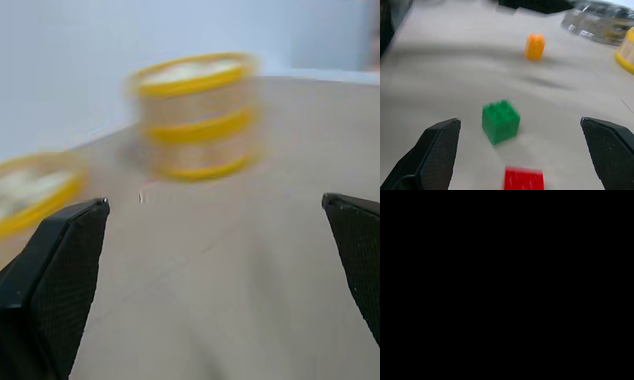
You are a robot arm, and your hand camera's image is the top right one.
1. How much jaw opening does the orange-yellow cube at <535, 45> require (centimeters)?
About 3.5 centimeters, judging by the image.
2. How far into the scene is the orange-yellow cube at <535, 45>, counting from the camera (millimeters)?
It's 327 millimeters away.
